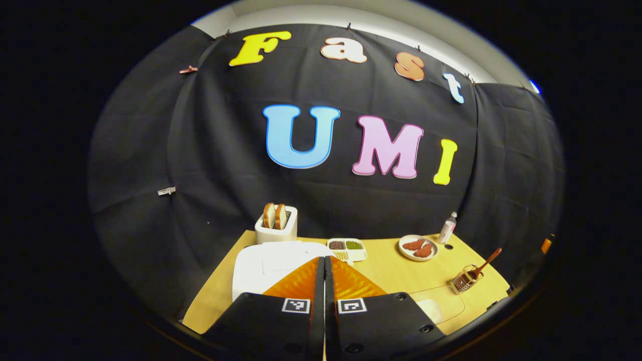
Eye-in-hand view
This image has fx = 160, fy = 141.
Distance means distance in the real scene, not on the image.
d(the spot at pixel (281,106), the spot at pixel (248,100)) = 17 centimetres.
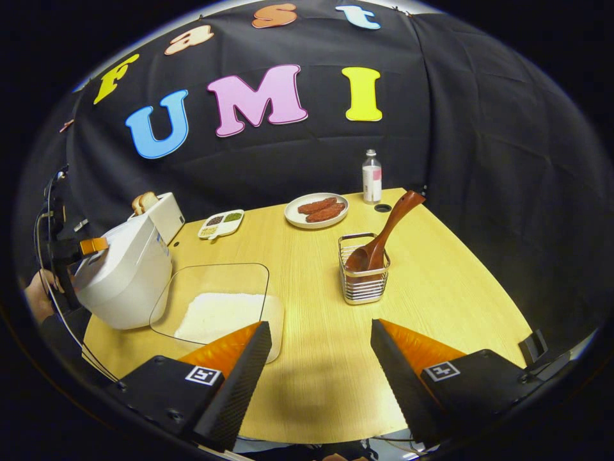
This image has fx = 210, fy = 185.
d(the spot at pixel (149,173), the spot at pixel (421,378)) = 106 centimetres.
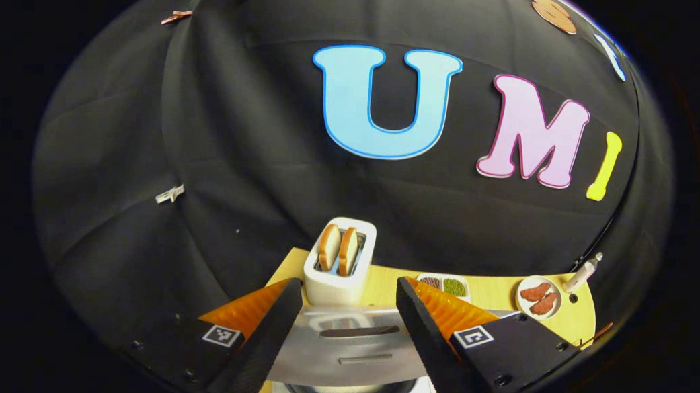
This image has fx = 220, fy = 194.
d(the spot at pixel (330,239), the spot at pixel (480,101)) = 49 centimetres.
